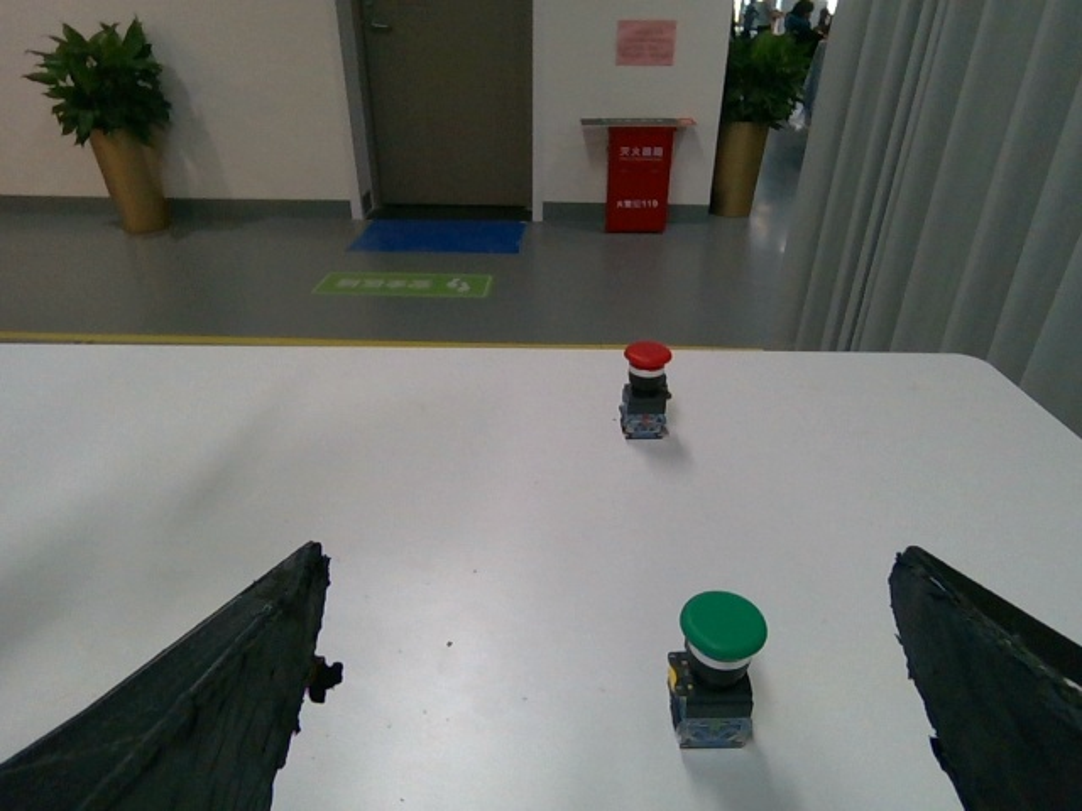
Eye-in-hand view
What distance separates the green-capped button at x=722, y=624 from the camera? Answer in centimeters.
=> 29.0
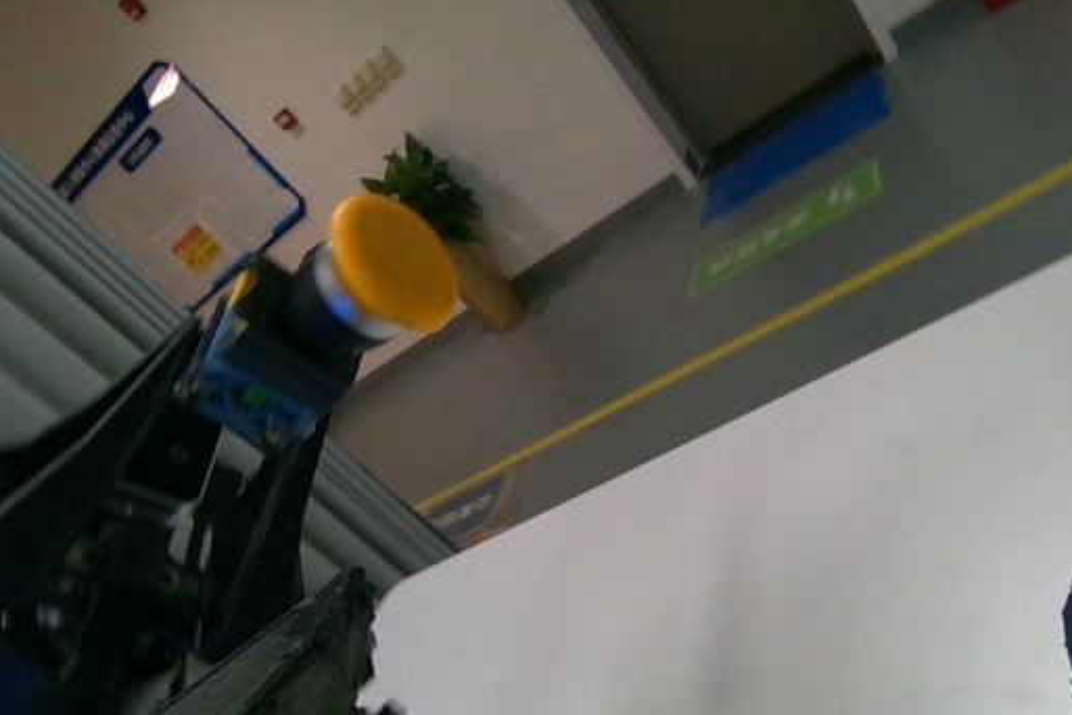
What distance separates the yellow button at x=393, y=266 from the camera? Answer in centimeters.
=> 20.0
